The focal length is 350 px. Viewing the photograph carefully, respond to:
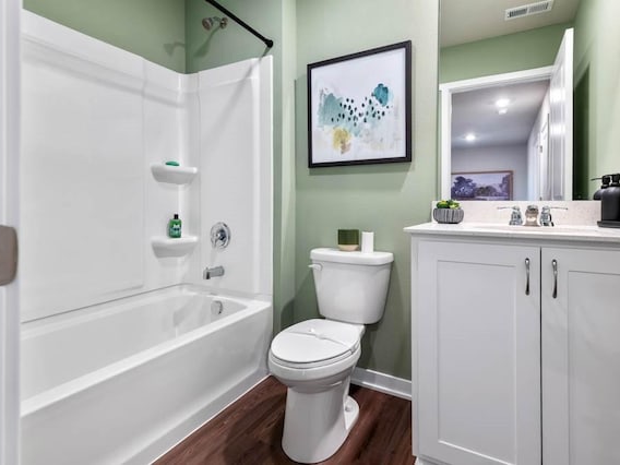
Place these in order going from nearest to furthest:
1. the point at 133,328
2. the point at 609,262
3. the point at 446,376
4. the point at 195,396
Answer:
the point at 609,262 → the point at 446,376 → the point at 195,396 → the point at 133,328

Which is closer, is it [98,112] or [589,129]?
[589,129]

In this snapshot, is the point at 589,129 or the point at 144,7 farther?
the point at 144,7

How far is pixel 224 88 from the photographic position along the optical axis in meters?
2.38

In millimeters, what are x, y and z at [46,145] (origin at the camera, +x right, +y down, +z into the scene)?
(-1339, -441, 1777)

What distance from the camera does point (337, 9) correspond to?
217 centimetres

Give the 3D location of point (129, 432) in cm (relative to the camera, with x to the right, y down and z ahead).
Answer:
(-73, 81, 141)

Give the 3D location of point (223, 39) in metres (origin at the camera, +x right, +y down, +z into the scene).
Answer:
(-0.60, -1.33, 2.42)

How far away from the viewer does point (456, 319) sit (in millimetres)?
1381

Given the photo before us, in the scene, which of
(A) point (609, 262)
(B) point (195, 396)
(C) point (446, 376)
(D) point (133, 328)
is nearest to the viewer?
(A) point (609, 262)

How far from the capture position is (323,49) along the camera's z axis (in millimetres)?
2220

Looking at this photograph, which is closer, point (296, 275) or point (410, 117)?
point (410, 117)

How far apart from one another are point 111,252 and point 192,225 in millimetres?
593

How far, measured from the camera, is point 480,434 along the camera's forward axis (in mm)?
1349

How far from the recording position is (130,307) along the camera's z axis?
7.17 feet

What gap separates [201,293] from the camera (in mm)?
2473

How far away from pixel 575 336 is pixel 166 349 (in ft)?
5.23

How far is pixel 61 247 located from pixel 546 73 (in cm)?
261

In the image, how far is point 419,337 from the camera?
1.45 meters

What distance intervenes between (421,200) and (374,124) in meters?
0.52

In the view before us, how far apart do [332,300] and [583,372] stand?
1120 millimetres

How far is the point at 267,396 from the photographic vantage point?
6.62 feet

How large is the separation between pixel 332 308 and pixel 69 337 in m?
1.42
